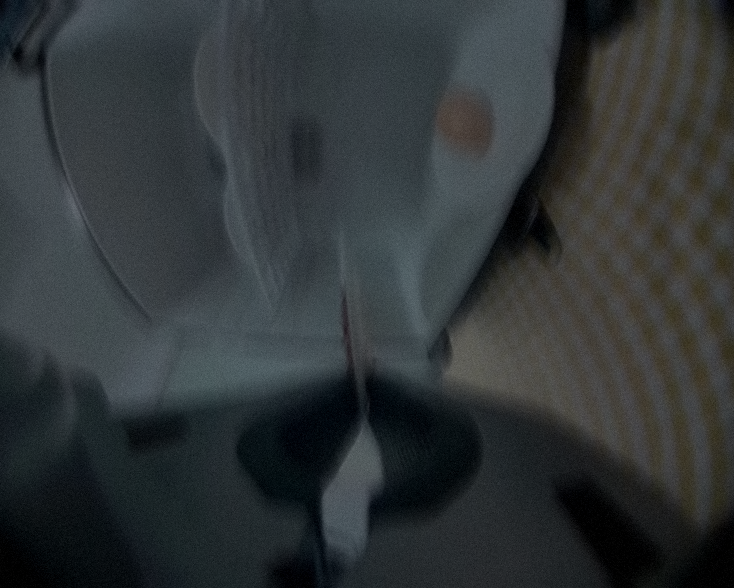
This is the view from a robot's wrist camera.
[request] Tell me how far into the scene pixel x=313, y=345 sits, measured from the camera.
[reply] roughly 0.248 metres
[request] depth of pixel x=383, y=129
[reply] roughly 0.230 metres
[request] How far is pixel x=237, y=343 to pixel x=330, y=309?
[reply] roughly 0.137 metres
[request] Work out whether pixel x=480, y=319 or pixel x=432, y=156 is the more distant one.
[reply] pixel x=480, y=319
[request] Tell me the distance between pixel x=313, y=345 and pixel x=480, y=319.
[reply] roughly 0.223 metres
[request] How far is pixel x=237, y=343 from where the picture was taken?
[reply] roughly 0.238 metres
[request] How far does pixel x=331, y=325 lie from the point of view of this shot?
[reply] roughly 0.260 metres
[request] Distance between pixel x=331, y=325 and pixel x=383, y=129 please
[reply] roughly 0.292 metres
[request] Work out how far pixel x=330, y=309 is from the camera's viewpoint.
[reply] roughly 0.276 metres
